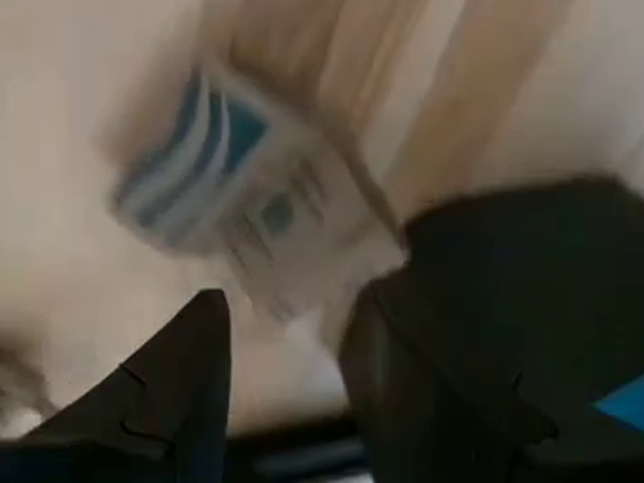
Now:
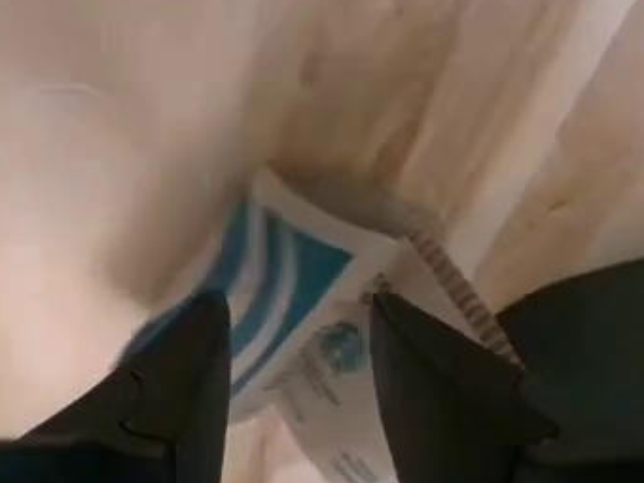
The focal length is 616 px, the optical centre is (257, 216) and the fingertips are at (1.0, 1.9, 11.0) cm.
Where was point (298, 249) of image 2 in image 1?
[231, 116]
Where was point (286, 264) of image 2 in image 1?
[224, 127]
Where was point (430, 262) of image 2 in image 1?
[347, 163]
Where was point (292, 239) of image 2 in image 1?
[227, 109]
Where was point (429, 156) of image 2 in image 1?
[339, 70]
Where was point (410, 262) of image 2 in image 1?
[327, 152]
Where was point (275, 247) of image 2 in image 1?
[216, 115]
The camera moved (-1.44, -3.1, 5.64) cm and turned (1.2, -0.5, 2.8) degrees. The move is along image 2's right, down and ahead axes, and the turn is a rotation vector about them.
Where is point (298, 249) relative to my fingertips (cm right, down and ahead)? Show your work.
Same point in image 1: (231, 116)
Lens distortion: small
Without the rotation = (231, 116) rotated by (-1.2, 0.5, -2.8) degrees = (232, 130)
Disparity in y = 130 - 249 = -119 px
Pixels from centre = 130 - 216 = -86 px
Depth = (focal length * move down - pixels from centre * move ahead) / disparity = (616 * (-3.1) - (-86) * 5.64) / (-119) = (-1909.6 - (-485.04)) / (-119) = -1424.56 / (-119) = 12.0 cm
Right of the camera = (x - centre x) * depth / focal length = (298 - 257) * 12.0 / 616 = 0.8 cm
Down from the camera = (y - centre y) * depth / focal length = (249 - 216) * 12.0 / 616 = 0.6 cm
From the fingertips = (right, down, depth) - fingertips = (0.8, 0.6, 12.0) - (1.0, 1.9, 11.0) = (-0.2, -1.3, 1.0) cm
Would closing now pinch that exact spot? maybe
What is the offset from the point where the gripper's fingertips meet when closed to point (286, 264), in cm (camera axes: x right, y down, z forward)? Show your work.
Same point in image 1: (224, 127)
Lens distortion: small
Without the rotation = (224, 127) rotated by (-1.2, 0.5, -2.8) degrees = (225, 142)
Disparity in y = 142 - 264 = -122 px
Pixels from centre = 142 - 216 = -74 px
Depth = (focal length * move down - pixels from centre * move ahead) / disparity = (616 * (-3.1) - (-74) * 5.64) / (-122) = (-1909.6 - (-417.36)) / (-122) = -1492.24 / (-122) = 12.2 cm
Right of the camera = (x - centre x) * depth / focal length = (286 - 257) * 12.2 / 616 = 0.6 cm
Down from the camera = (y - centre y) * depth / focal length = (264 - 216) * 12.2 / 616 = 1.0 cm
From the fingertips = (right, down, depth) - fingertips = (0.6, 1.0, 12.2) - (1.0, 1.9, 11.0) = (-0.4, -0.9, 1.2) cm
Would closing now pinch that exact spot? maybe
